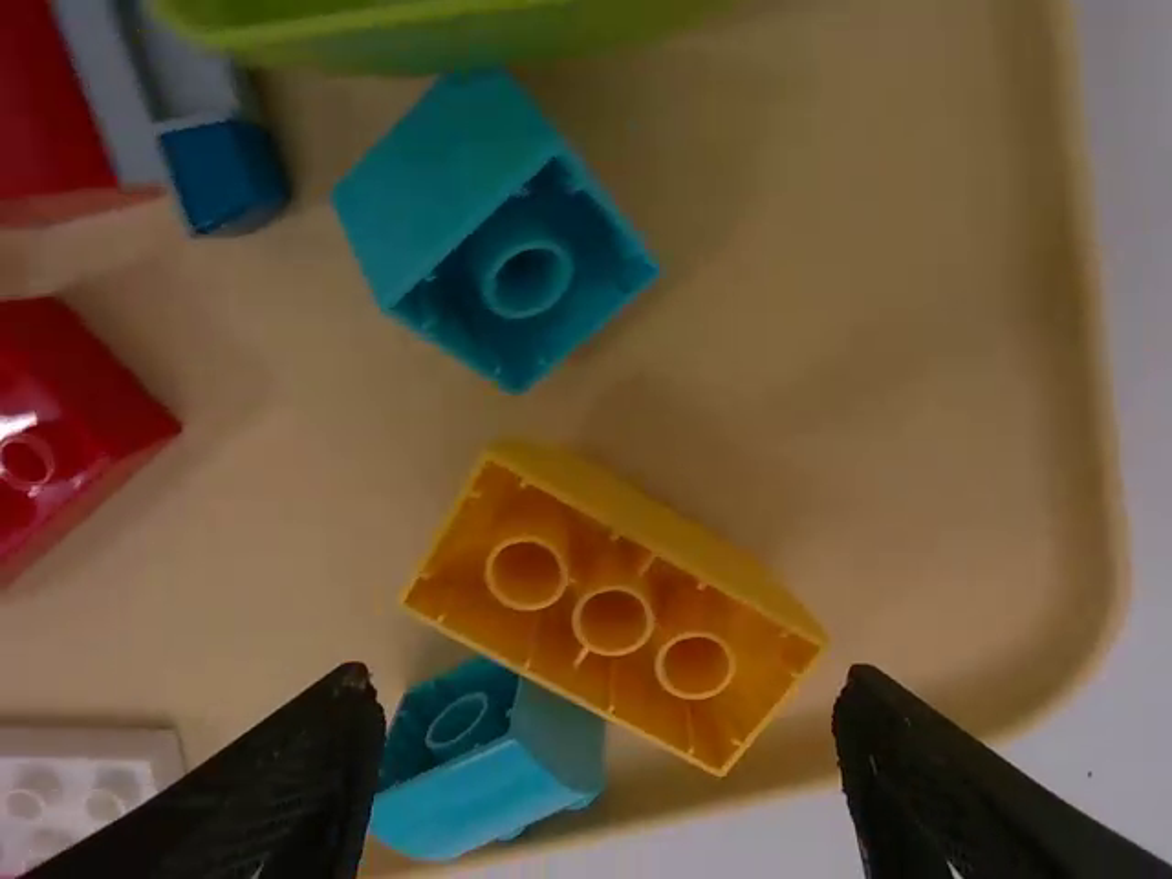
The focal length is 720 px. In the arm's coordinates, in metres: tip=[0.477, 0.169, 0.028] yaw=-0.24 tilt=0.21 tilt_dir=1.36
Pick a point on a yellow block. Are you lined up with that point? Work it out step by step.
Yellow block: pixel (618, 607)
Going straight down, the gripper lands at: (605, 634)
Gap right in the image ≈ 0.003 m
Gap up in the image ≈ 0.002 m
Image right, in the arm's axes = (cos(yaw), sin(yaw)) = (cos(-0.24), sin(-0.24)) = (0.971, -0.238)
Image up, in the arm's axes = (-sin(yaw), cos(yaw)) = (0.238, 0.971)
Move = gap right × image right + gap up × image up = 0.003 × (0.971, -0.238) + 0.002 × (0.238, 0.971) = (0.003, 0.001) m
New position = tip + move = (0.477, 0.169) + (0.003, 0.001) = (0.480, 0.170) m
Distance to move = √(0.003² + 0.001²) = 0.003 m
Lined up (within 0.02 m)? 0.003 < 0.02, so yes
